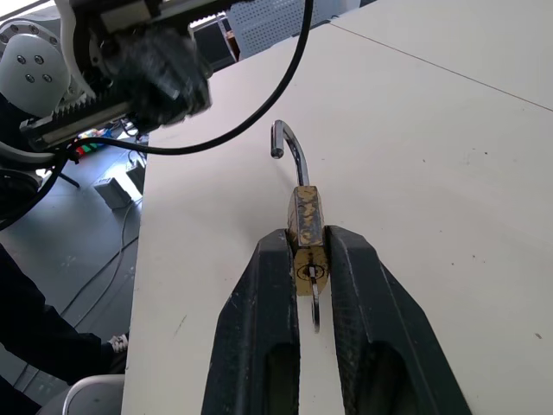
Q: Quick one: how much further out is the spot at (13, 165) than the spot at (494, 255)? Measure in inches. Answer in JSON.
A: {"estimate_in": 1.8}
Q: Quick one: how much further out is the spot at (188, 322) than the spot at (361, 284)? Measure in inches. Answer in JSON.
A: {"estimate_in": 6.4}
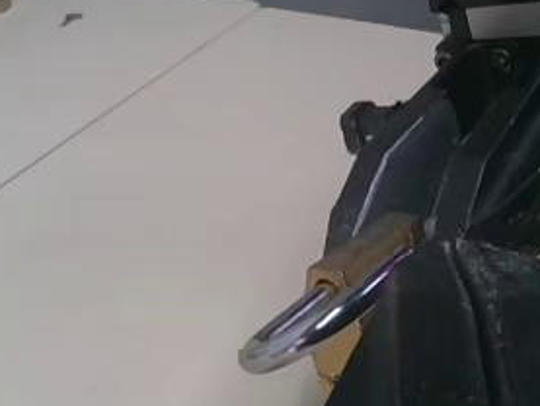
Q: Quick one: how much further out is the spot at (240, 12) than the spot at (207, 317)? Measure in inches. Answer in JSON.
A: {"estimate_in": 12.0}
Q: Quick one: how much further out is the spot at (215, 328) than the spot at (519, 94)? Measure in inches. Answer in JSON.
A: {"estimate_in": 5.8}
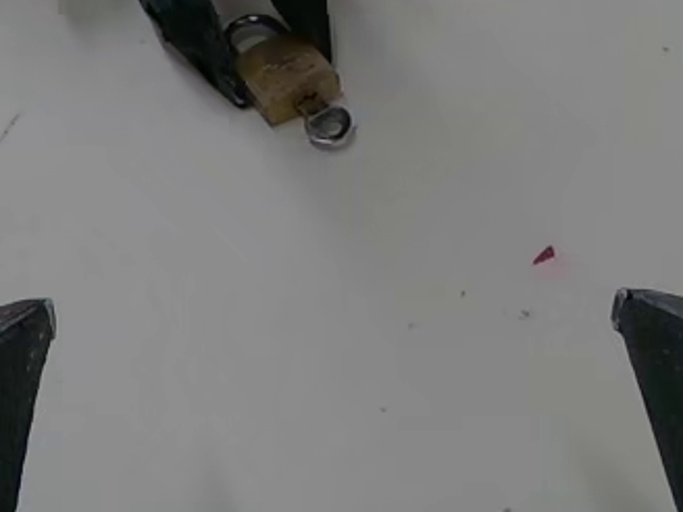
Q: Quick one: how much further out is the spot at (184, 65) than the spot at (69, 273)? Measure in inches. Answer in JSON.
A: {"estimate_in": 1.5}
